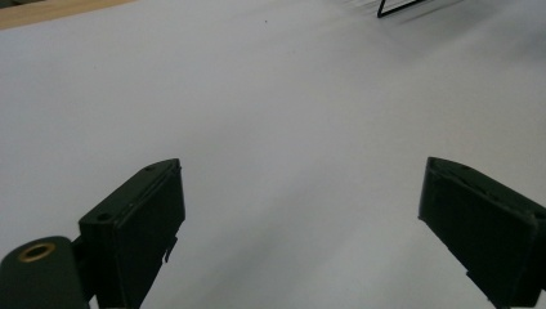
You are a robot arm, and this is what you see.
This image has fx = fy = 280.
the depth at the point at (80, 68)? 23.9 centimetres
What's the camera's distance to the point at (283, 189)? 18.1 centimetres
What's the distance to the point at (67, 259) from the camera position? 5.7 centimetres
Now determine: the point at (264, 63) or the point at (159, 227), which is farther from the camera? the point at (264, 63)
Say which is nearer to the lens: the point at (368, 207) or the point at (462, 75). the point at (368, 207)
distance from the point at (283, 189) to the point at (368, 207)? 5.5 centimetres
